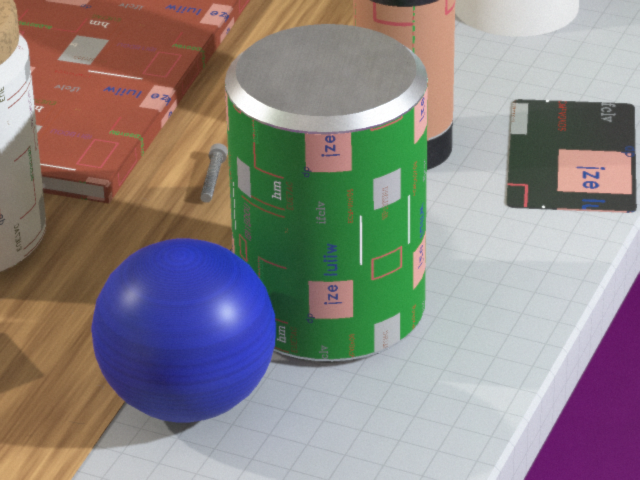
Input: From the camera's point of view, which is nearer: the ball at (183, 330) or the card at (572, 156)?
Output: The ball.
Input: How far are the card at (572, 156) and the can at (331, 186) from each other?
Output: ~19.6 cm.
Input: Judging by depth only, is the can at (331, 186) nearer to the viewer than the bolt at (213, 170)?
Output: Yes.
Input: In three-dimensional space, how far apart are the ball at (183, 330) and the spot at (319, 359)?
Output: ~8.2 cm.
